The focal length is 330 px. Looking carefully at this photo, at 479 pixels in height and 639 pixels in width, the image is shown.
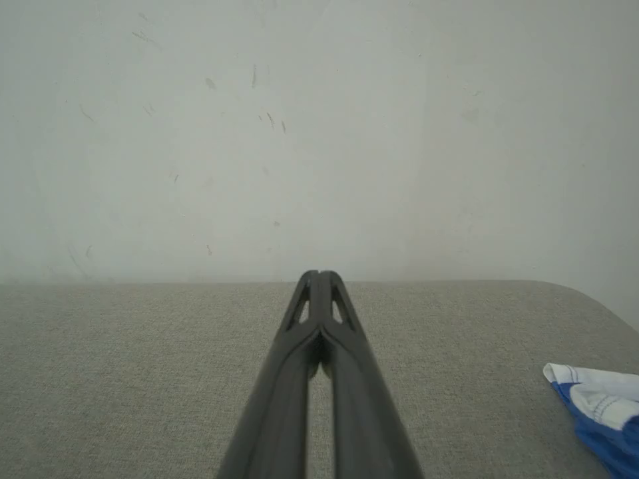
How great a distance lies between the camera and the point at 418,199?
517mm

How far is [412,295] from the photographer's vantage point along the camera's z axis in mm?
410

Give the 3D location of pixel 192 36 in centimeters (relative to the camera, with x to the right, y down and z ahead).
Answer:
(-16.8, -26.8, 42.6)

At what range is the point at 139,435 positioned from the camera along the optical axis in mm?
234

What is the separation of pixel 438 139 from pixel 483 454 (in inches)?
15.32

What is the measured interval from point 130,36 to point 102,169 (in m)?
0.209

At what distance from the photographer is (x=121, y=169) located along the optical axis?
0.524m

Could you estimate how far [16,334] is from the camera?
13.65 inches

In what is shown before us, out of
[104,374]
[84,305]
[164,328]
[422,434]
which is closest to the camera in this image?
[422,434]

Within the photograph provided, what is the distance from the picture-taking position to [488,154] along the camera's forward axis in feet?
1.558

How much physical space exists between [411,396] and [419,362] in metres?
0.041

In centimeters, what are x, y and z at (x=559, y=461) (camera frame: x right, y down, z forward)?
(16.2, 15.0, 21.3)

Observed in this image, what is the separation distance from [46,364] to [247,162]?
34.4cm

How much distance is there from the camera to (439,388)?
0.271 m

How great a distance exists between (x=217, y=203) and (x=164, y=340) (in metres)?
0.265

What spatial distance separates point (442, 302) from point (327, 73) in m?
0.333

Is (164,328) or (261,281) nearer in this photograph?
(164,328)

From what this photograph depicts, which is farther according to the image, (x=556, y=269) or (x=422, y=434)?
(x=556, y=269)

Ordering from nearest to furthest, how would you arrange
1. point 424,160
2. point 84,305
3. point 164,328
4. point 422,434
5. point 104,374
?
point 422,434
point 104,374
point 164,328
point 84,305
point 424,160

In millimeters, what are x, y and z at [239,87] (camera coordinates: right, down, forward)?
(-111, -211, 454)

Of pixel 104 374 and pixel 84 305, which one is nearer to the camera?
pixel 104 374

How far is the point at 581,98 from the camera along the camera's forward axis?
42.9 centimetres

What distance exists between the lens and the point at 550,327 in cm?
34.5
